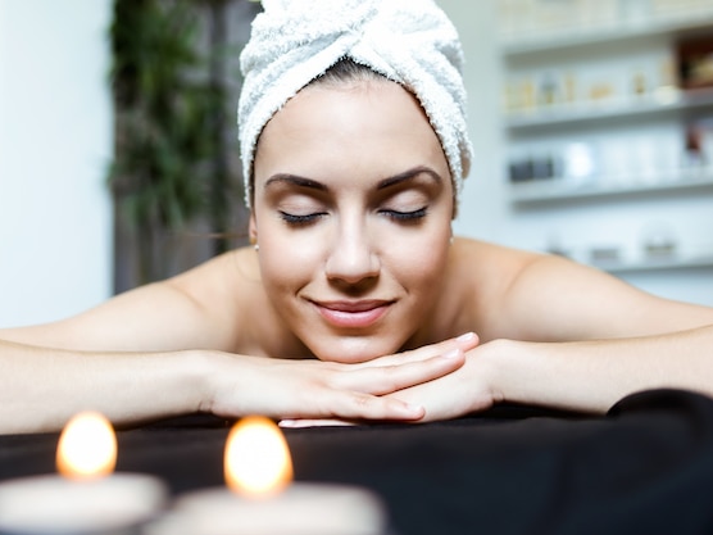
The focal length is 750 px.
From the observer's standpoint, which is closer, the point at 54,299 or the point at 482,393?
the point at 482,393

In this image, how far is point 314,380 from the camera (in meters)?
1.01

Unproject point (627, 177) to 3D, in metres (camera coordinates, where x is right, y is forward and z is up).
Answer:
(1.50, 4.15, 0.50)

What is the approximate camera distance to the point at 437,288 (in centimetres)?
129

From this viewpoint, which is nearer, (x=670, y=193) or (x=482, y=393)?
(x=482, y=393)

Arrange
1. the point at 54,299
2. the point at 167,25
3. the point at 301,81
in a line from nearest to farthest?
the point at 301,81
the point at 54,299
the point at 167,25

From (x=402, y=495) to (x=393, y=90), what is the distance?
85cm

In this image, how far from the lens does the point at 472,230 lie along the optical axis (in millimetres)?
4539

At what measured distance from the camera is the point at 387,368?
1031 millimetres

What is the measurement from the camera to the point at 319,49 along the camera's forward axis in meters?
1.21

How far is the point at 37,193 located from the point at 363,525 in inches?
108

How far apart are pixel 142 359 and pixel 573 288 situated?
2.52 ft

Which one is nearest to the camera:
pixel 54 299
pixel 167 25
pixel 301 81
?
pixel 301 81

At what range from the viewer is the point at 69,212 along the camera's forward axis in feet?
9.64

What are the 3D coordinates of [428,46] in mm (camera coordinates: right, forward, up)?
(120, 1247, 367)

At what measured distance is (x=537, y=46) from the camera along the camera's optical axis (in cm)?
433

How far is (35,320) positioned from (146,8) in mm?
1710

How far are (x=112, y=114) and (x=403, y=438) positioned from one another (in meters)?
2.96

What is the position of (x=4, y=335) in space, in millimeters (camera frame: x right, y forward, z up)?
(-593, 1260, -114)

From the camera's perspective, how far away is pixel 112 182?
3174 mm

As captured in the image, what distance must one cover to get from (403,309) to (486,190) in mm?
3415

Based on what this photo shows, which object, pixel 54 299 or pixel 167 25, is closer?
pixel 54 299

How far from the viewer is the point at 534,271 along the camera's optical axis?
1435 millimetres
